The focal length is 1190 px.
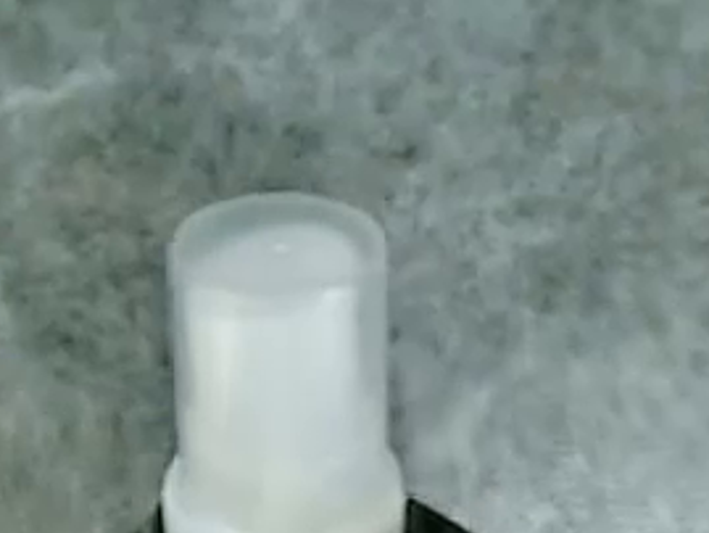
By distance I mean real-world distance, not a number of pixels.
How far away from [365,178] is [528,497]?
0.136ft

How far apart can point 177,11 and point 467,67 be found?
2.3 cm

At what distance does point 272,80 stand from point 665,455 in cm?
5.7

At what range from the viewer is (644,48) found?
99 mm

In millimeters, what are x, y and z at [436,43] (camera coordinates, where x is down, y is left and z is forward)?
(-17, -6, 97)

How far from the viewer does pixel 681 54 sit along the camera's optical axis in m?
0.099

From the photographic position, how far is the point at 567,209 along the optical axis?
0.347 feet

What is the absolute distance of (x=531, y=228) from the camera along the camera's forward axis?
106mm

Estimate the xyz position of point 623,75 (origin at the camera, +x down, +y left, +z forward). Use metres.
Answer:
(-0.015, -0.022, 0.100)

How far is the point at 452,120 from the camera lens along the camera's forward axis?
0.328 ft

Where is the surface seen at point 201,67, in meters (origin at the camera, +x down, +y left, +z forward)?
(-0.015, 0.012, 0.095)

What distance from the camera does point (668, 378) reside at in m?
0.117

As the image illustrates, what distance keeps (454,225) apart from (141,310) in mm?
28

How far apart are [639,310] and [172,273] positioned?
0.043m

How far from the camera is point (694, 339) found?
11.5cm

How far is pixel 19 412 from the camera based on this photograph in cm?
11.0

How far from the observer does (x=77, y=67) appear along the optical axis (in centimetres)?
9.4

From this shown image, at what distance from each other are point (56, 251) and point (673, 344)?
5.8 centimetres
